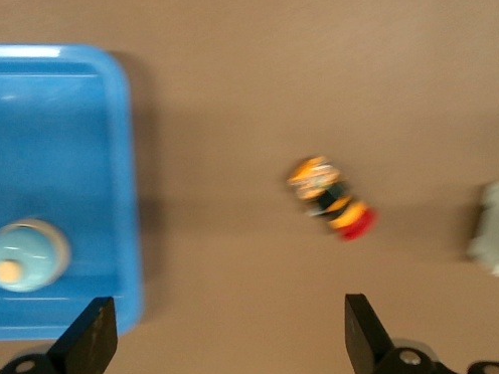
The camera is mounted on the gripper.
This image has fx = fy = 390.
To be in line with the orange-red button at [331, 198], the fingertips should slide 78 millimetres right.
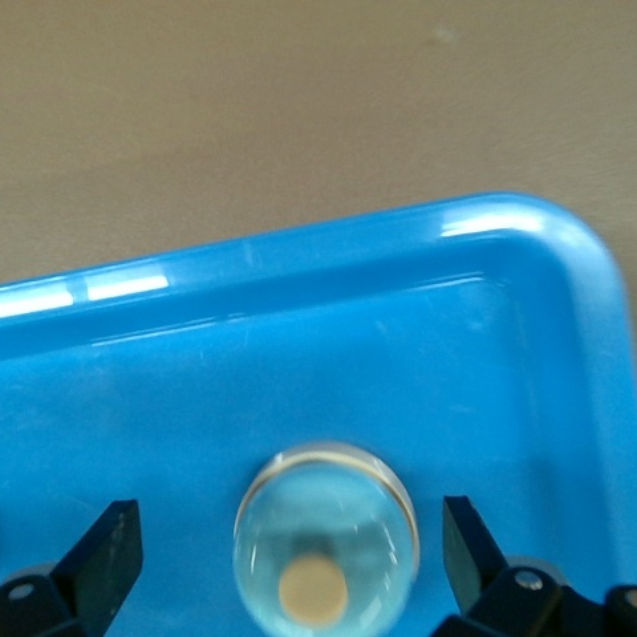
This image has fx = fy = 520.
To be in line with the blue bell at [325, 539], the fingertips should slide 11 millimetres right.
